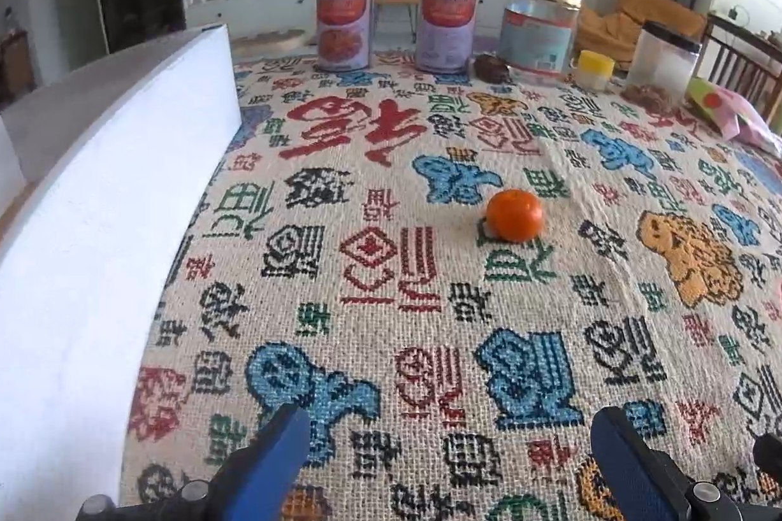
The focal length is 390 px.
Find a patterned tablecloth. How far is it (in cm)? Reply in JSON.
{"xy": [427, 327], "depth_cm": 18.4}
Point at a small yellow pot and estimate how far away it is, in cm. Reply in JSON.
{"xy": [596, 69], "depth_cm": 40.1}
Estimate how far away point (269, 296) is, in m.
0.185
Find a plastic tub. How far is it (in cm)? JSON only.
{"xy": [666, 60], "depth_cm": 37.1}
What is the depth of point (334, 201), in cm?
23.3
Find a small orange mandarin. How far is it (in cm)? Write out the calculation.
Position in the image: (515, 214)
Opposite edges: (482, 216), (544, 216)
Size in pixels = 544 − 482 = 62 px
Real size ≈ 3.5 cm
Distance from the camera = focal length × real size ÷ size in pixels = 390 × 3.5 ÷ 62 = 22.0 cm
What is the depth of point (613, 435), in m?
0.096
